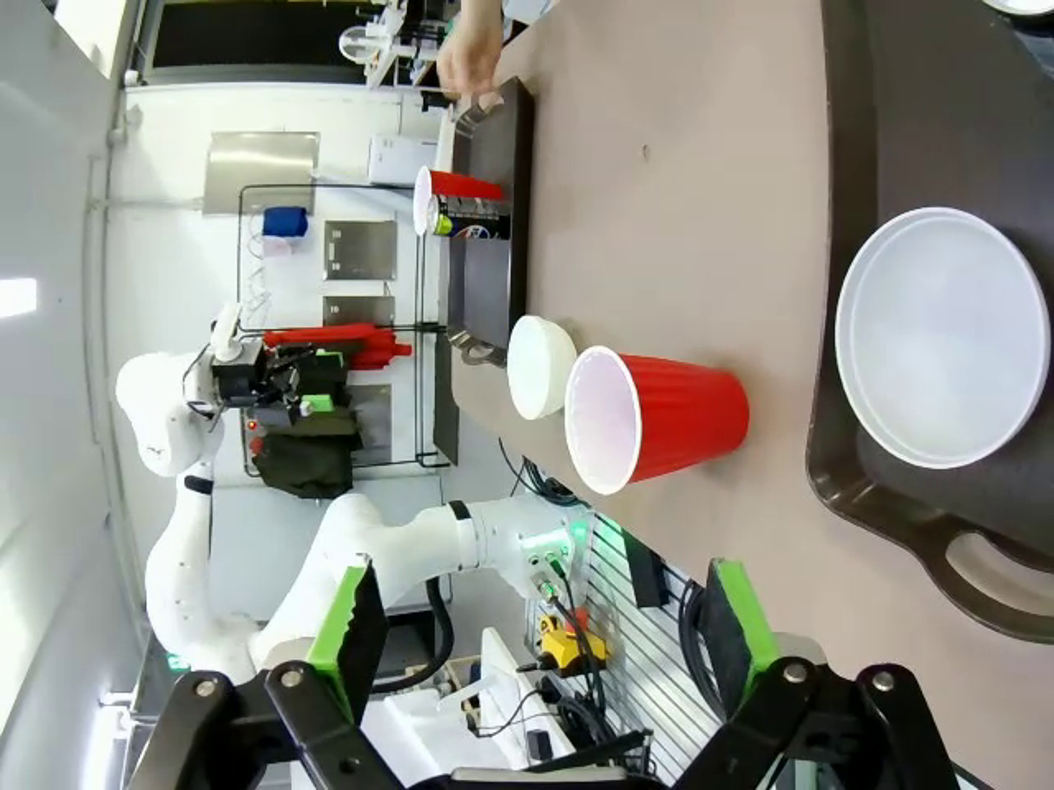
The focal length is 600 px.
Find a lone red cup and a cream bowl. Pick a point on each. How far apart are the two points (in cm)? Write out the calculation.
Lone red cup: at (651, 420), depth ≈ 35.3 cm
Cream bowl: at (542, 367), depth ≈ 61.0 cm
Gap across the image ≈ 7.6 cm
Depth gap = 61.0 − 35.3 = 25.7 cm
Straight-line distance = √(gap across the image² + depth gap²) = √(7.6² + 25.7²) = 26.8 cm
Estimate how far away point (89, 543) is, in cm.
273.8
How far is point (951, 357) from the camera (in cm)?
25.5
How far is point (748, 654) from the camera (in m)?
0.099
